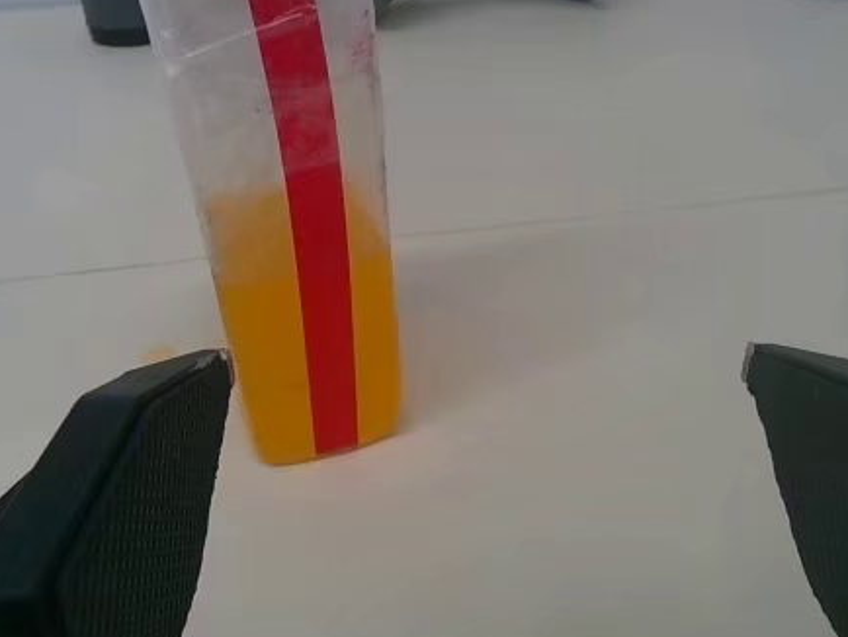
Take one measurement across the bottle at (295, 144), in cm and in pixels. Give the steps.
Real size ≈ 4.0 cm
Opposite edges: (182, 153), (381, 139)
Size in the image = √((381 − 182)² + (153 − 139)²) = 199 px
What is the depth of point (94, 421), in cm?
7.3
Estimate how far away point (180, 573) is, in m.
0.081
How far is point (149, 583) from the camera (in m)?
0.073
